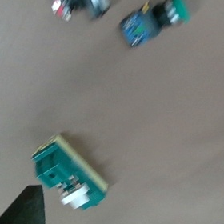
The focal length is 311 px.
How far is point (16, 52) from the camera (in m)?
0.398
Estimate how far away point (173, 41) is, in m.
0.400
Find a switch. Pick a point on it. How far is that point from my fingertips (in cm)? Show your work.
Where the fingertips would meet: pixel (135, 189), depth ≈ 16.4 cm
Switch: pixel (67, 173), depth ≈ 42.5 cm
Ahead = object depth - fingertip depth = 42.5 - 16.4 = 26.1 cm
Right of the fingertips ≈ -11.0 cm
Down from the fingertips ≈ 7.5 cm
Total distance = sqrt(ahead^2 + right^2 + down^2) = sqrt(26.1^2 + (-11.0)^2 + 7.5^2) = 29.3 cm
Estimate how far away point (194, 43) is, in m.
0.402
